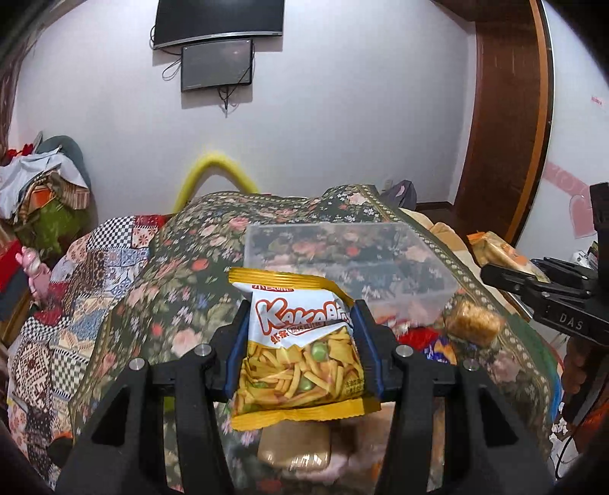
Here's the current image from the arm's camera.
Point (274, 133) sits fifty inches from the camera.
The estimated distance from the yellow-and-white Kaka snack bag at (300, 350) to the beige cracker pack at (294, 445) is five inches.
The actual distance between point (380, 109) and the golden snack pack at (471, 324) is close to sixty-two inches.
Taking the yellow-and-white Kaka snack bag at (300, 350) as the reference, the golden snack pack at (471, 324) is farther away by six inches.
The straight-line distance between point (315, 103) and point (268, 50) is eighteen inches.
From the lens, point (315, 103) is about forty-nine inches away.
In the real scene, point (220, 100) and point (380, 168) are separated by forty-seven inches, point to point.
